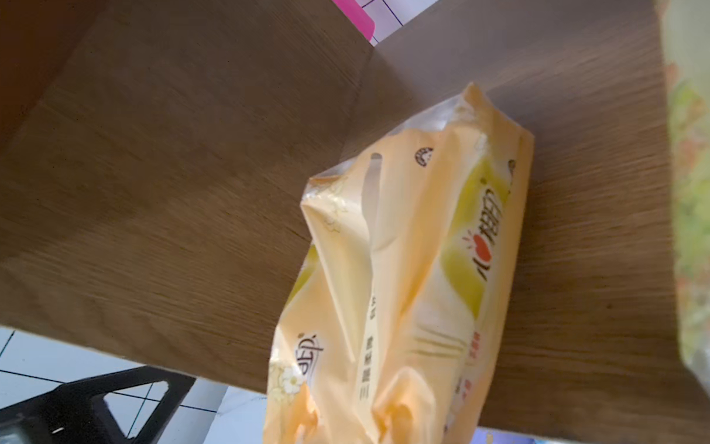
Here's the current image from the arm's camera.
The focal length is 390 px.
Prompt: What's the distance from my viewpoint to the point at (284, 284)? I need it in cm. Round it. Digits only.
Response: 20

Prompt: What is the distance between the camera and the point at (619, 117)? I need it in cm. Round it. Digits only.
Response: 12

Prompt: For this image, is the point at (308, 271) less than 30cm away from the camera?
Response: Yes.

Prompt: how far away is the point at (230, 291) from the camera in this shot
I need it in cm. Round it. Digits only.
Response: 19

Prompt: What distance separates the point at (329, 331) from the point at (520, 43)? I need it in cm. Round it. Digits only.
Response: 14

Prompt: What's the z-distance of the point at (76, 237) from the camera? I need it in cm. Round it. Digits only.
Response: 17

